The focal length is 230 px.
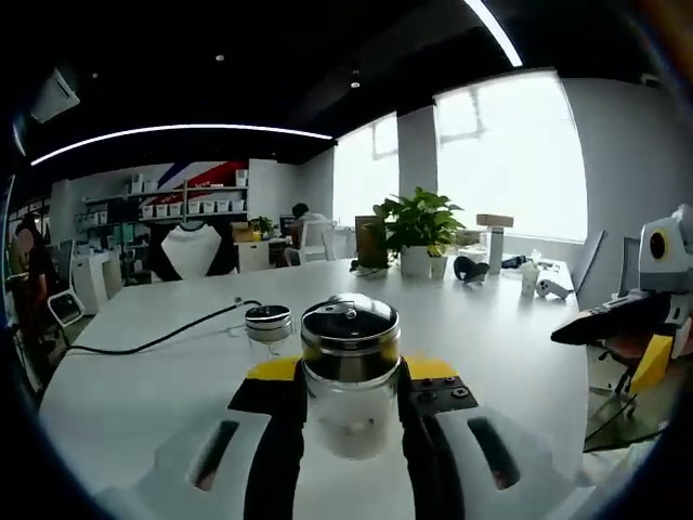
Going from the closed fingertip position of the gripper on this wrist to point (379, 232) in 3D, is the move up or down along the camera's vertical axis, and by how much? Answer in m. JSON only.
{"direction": "up", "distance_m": 0.155}

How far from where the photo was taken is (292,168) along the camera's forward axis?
16.123 feet

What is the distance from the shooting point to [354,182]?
12.134 ft

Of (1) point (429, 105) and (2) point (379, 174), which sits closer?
(1) point (429, 105)

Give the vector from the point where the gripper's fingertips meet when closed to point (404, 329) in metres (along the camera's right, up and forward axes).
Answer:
(0.108, -0.100, 0.325)

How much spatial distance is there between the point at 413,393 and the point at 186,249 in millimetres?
1136

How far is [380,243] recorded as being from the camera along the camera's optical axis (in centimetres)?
94.8

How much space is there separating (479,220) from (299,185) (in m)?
4.468

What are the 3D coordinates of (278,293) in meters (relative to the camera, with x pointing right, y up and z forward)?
(-0.236, -0.112, 0.684)

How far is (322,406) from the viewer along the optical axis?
89 mm

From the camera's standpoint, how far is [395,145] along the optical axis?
2.891m

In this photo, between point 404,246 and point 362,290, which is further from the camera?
point 404,246

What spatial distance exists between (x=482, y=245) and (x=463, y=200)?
81.4cm

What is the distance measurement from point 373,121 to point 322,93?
36.90 inches

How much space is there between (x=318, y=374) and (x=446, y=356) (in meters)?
0.326

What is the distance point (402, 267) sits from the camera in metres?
0.929

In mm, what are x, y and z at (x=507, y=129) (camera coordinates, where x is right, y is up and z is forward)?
(1567, 1307, 1657)

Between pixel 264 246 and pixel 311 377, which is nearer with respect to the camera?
pixel 311 377

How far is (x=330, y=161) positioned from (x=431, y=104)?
7.821 feet

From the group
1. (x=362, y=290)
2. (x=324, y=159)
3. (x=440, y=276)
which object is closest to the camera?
(x=362, y=290)

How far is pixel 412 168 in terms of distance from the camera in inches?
104.92

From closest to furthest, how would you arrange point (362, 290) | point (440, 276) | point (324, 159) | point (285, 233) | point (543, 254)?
1. point (362, 290)
2. point (440, 276)
3. point (543, 254)
4. point (285, 233)
5. point (324, 159)

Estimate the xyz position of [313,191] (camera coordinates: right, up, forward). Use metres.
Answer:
(-0.871, 1.429, 4.719)

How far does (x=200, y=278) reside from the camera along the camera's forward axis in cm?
80.9

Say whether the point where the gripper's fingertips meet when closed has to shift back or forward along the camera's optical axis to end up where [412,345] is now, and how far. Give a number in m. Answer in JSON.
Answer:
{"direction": "forward", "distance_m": 0.261}

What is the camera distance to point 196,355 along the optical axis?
30.1cm

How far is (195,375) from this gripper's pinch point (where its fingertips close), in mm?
301
